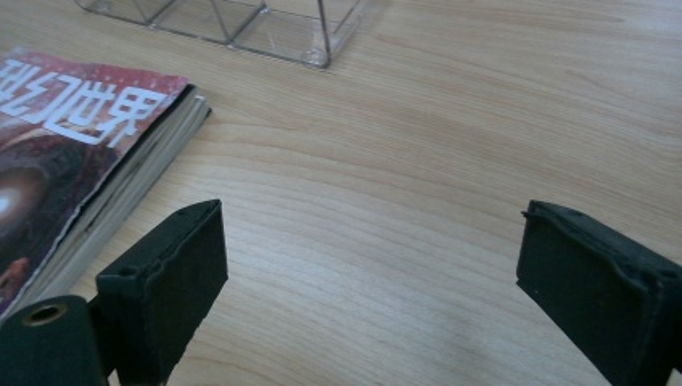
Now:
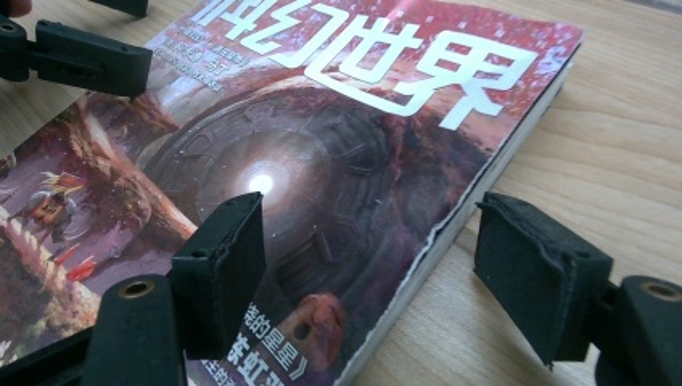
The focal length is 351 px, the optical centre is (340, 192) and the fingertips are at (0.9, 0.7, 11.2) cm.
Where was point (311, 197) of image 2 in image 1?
[31, 206]
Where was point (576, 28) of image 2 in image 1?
[187, 78]
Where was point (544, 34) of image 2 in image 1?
[173, 83]
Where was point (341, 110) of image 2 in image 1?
[63, 147]
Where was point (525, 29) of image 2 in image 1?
[165, 81]
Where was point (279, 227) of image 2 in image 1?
[7, 229]
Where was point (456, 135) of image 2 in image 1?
[111, 151]
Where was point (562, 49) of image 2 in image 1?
[177, 91]
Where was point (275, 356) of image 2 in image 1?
out of view
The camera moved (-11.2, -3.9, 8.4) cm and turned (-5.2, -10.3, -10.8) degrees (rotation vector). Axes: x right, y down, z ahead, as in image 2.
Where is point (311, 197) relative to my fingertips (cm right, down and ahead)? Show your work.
Same point in image 1: (31, 206)
Lens distortion: small
Corrected for the turn = (31, 206) rotated by (5.2, 10.3, 10.8) degrees = (132, 129)
Disparity in x = 132 − 311 = -179 px
Pixels from centre = 132 − 340 = -208 px
Depth = (focal length × move right − pixels from centre × move ahead) ÷ disparity = (351 × (-11.2) − (-208) × 8.4) ÷ (-179) = (-3931.2 − (-1747.2)) ÷ (-179) = -2184 ÷ (-179) = 12.2 cm
Right of the camera = (x − centre x) × depth ÷ focal length = (311 − 340) × 12.2 ÷ 351 = -1.0 cm
Down from the camera = (y − centre y) × depth ÷ focal length = (197 − 192) × 12.2 ÷ 351 = 0.2 cm
From the fingertips = (right, down, depth) − fingertips = (-1.0, 0.2, 12.2) − (0.9, 0.7, 11.2) = (-1.9, -0.5, 1.0) cm
If I closed now, would that point be between the fingertips? maybe
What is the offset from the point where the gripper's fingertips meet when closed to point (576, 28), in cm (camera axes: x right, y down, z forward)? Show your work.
Same point in image 1: (187, 78)
Lens distortion: small
Corrected for the turn = (187, 78) rotated by (5.2, 10.3, 10.8) degrees = (279, 28)
Disparity in x = 279 − 576 = -297 px
Pixels from centre = 279 − 340 = -61 px
Depth = (focal length × move right − pixels from centre × move ahead) ÷ disparity = (351 × (-11.2) − (-61) × 8.4) ÷ (-297) = (-3931.2 − (-512.4)) ÷ (-297) = -3418.8 ÷ (-297) = 11.5 cm
Right of the camera = (x − centre x) × depth ÷ focal length = (576 − 340) × 11.5 ÷ 351 = 7.7 cm
Down from the camera = (y − centre y) × depth ÷ focal length = (28 − 192) × 11.5 ÷ 351 = -5.4 cm
From the fingertips = (right, down, depth) − fingertips = (7.7, -5.4, 11.5) − (0.9, 0.7, 11.2) = (6.8, -6.1, 0.3) cm
If I closed now, would that point be between the fingertips? no
